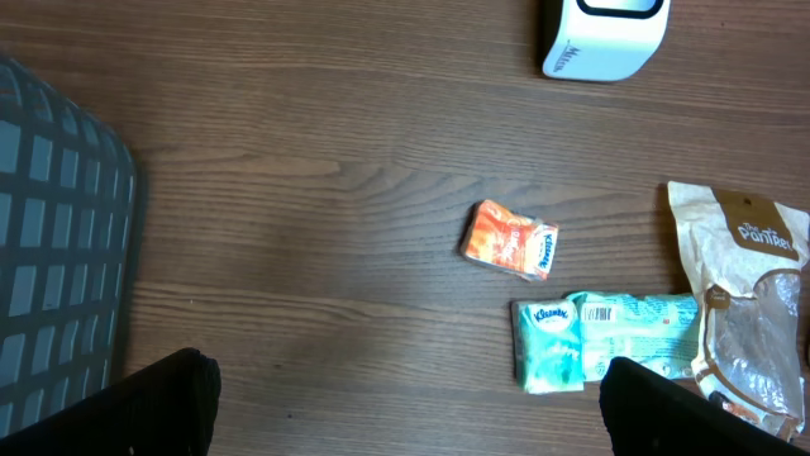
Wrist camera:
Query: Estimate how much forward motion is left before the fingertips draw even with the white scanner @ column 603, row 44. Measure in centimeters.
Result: About 30.5 cm.
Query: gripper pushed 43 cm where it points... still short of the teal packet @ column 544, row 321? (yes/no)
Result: No.
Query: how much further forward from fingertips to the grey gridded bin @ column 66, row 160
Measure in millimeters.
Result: About 162 mm.
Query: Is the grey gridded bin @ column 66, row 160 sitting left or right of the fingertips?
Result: Left.
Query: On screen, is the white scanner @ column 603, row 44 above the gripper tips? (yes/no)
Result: Yes.
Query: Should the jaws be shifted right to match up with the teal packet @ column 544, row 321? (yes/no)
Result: Yes.
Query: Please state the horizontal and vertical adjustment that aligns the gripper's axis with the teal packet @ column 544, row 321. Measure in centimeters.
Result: 11.6 cm to the right, 14.9 cm down.
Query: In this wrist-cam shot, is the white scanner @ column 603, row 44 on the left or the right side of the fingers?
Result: Right.
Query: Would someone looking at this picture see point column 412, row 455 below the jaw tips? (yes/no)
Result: Yes.
